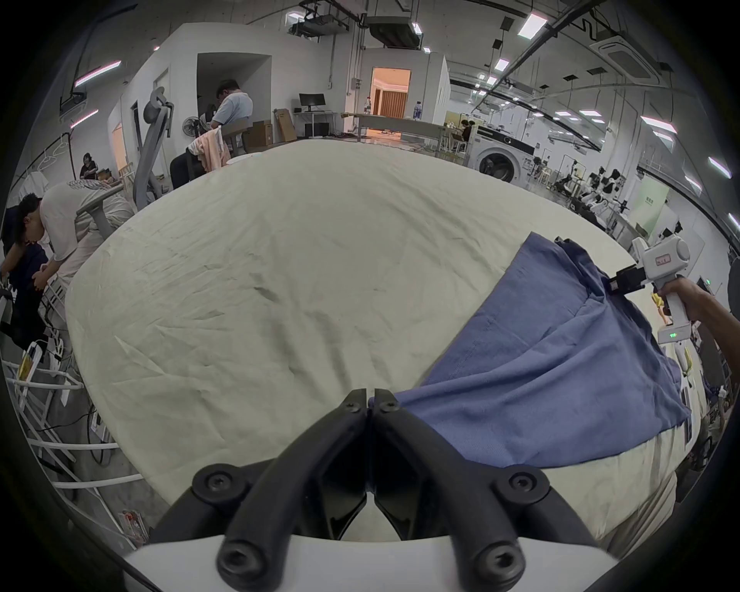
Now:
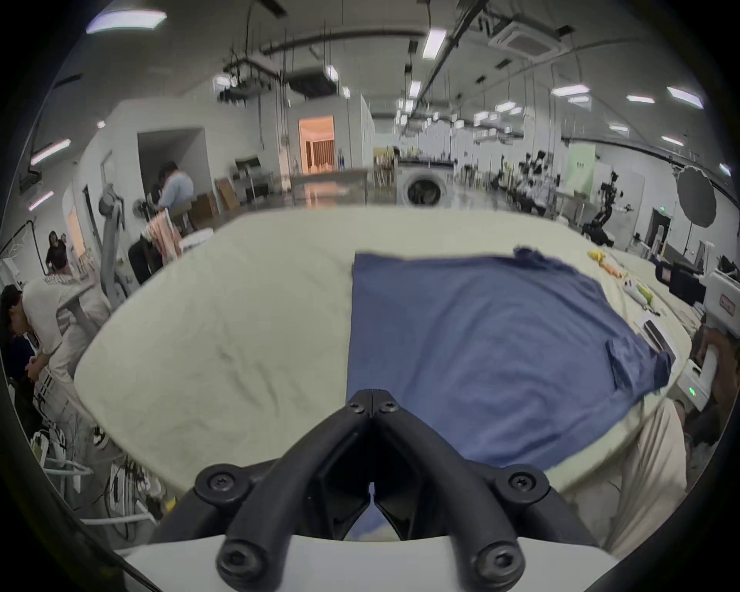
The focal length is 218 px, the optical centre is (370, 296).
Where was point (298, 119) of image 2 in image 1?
[372, 65]
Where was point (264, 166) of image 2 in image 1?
[329, 105]
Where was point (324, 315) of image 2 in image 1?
[422, 263]
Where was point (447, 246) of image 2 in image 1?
[542, 229]
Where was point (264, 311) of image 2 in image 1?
[335, 238]
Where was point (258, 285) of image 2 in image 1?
[327, 205]
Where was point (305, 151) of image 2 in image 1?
[373, 99]
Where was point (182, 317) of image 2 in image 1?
[212, 225]
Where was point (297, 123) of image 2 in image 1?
[371, 70]
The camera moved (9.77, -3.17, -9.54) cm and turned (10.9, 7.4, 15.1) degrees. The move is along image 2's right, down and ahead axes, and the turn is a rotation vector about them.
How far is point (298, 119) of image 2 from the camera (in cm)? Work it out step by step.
Match in image 1: (372, 65)
Lens distortion: too large to triangulate
Estimated depth ~ 502.4 cm
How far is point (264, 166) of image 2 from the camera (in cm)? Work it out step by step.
Match in image 1: (329, 105)
Lens distortion: too large to triangulate
Estimated depth ~ 527.4 cm
